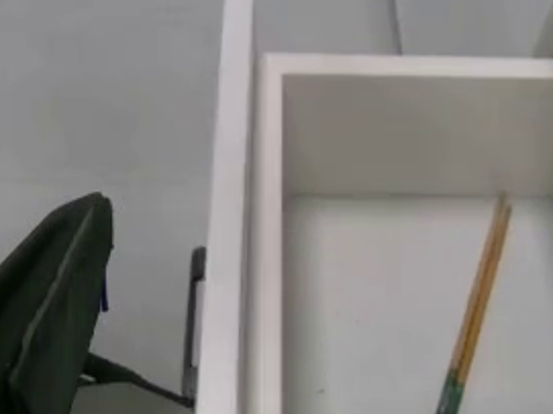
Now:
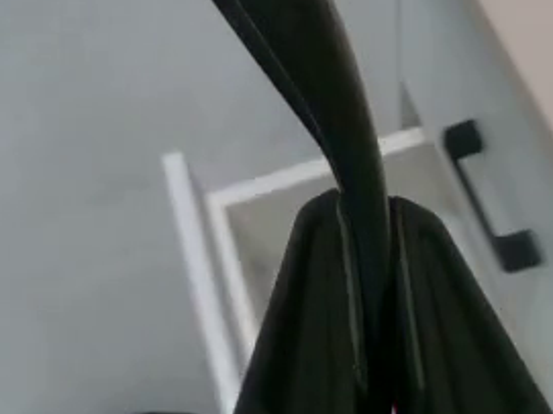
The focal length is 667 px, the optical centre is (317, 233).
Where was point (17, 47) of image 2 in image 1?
out of view
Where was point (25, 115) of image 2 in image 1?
[59, 11]
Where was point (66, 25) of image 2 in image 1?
out of view
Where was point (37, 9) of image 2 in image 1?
out of view
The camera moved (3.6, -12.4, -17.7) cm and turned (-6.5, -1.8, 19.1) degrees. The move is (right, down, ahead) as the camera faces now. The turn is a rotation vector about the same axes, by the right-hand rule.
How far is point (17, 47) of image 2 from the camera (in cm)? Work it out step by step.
Same point in image 1: out of view, so can't triangulate
Estimated depth ≈ 141.4 cm
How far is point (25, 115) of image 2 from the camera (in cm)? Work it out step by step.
Same point in image 1: (59, 11)
Lens distortion: small
Without the rotation = (59, 11) rotated by (6.5, 1.8, -19.1) degrees = (1, 26)
Disparity in y = 26 − 115 = -89 px
Pixels from centre = 26 − 233 = -207 px
Depth = (focal length × move down − pixels from centre × move ahead) / disparity = (667 × (-12.4) − (-207) × (-17.7)) / (-89) = (-8270.8 − 3663.9) / (-89) = -11934.7 / (-89) = 134.1 cm
